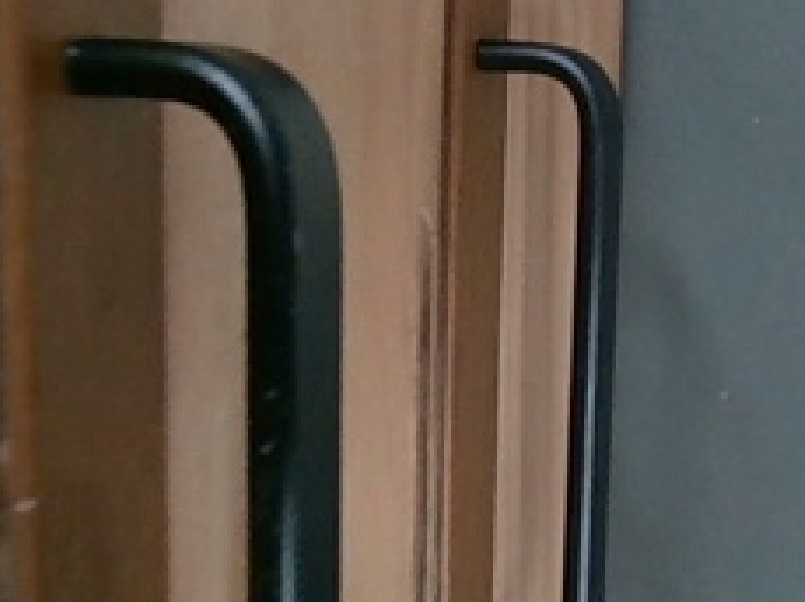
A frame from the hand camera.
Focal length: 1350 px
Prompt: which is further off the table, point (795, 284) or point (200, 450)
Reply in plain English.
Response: It's point (200, 450).

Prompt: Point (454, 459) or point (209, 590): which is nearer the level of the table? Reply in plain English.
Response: It's point (454, 459).

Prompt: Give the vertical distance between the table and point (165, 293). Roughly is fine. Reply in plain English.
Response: It's 0.26 m up.

